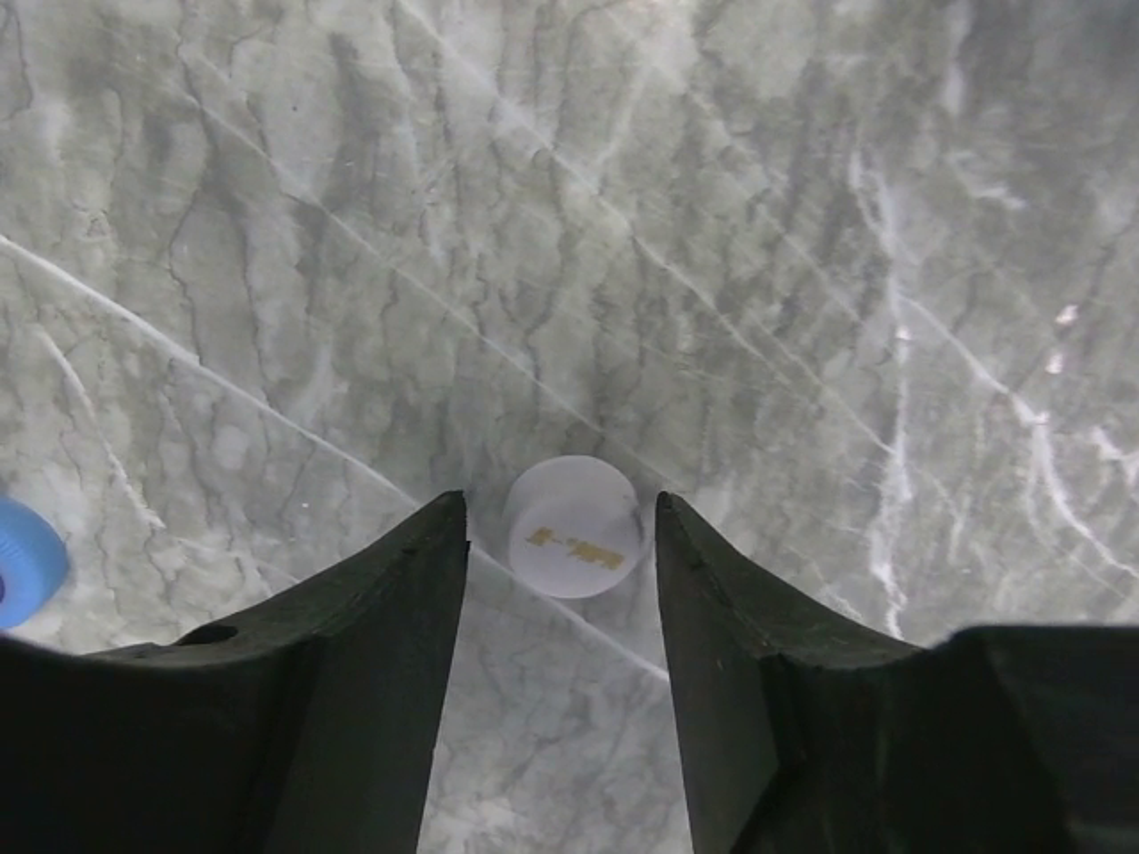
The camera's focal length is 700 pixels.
- Does the white cap near (575,541) measure less than 7 cm from side to side? Return JSON.
- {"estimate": true}
- What's the straight distance from the small round blue plastic cap near (32,552) over to the white cap near (575,541), in centimeters? No need to be exact. Return JSON.
- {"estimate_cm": 12}
